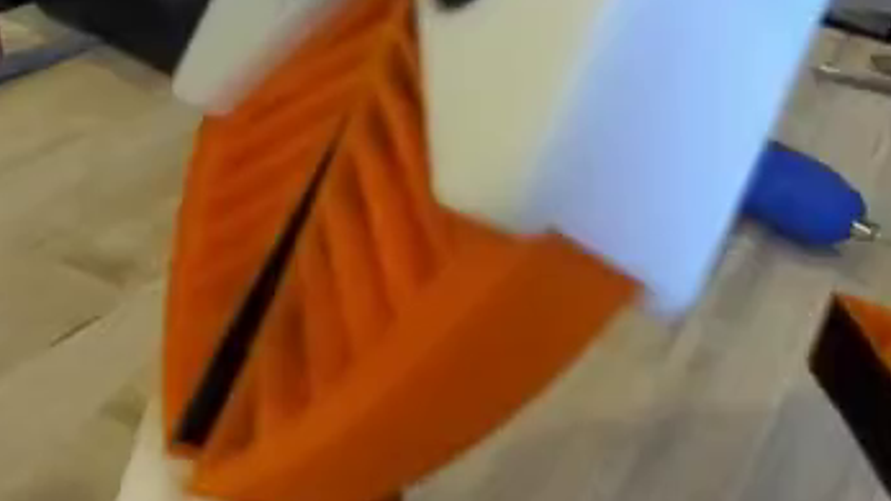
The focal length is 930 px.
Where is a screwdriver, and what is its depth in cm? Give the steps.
Pixel: (799, 201)
Edges: (796, 243), (833, 170)
Size in the image = sqrt((833 - 796)**2 + (243 - 170)**2) = 82 px
Physical size ~ 4.7 cm
Depth = focal length * physical size / size in the image = 930 * 4.7 / 82 = 53.3 cm
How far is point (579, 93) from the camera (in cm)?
9.8
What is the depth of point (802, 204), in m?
0.540
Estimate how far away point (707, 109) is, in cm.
10.8
